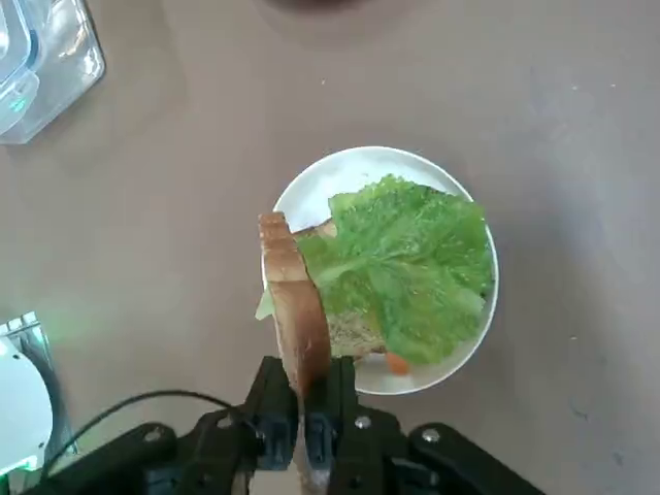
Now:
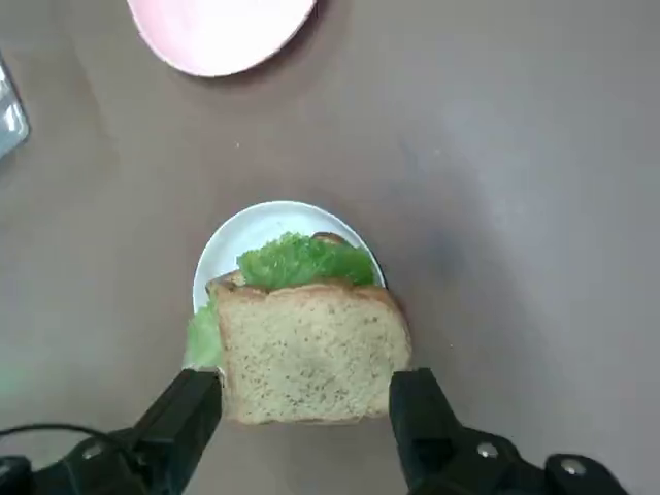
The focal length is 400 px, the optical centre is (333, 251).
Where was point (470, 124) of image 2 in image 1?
[639, 46]
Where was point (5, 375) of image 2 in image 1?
[74, 322]
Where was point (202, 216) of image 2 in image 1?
[279, 163]
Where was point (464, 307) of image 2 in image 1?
[600, 288]
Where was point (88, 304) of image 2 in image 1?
[153, 256]
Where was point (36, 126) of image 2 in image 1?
[111, 64]
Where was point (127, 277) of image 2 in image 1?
[193, 229]
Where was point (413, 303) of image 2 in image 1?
[529, 278]
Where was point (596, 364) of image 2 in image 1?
out of view
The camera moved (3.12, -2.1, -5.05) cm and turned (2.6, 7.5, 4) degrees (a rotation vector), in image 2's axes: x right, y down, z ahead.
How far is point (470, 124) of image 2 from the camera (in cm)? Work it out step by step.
In image 1: (639, 46)
Lens distortion: small
Corrected for the turn = (639, 46) rotated by (-2.6, -7.5, -4) degrees = (545, 67)
Shift in x = 545 − 470 = 75 px
Pixels from centre = 545 − 333 = 212 px
Depth = (focal length × move right − pixels from centre × move ahead) ÷ shift = (400 × 3.12 − 212 × (-5.05)) ÷ 75 = (1248 − (-1070.6)) ÷ 75 = 2318.6 ÷ 75 = 30.9 cm
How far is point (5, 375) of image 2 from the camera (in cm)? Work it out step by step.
In image 1: (74, 322)
Lens distortion: small
Corrected for the turn = (74, 322) rotated by (-2.6, -7.5, -4) degrees = (-4, 371)
Shift in x = -4 − 5 = -9 px, too small to triangulate
Estimated depth ≈ 49.8 cm
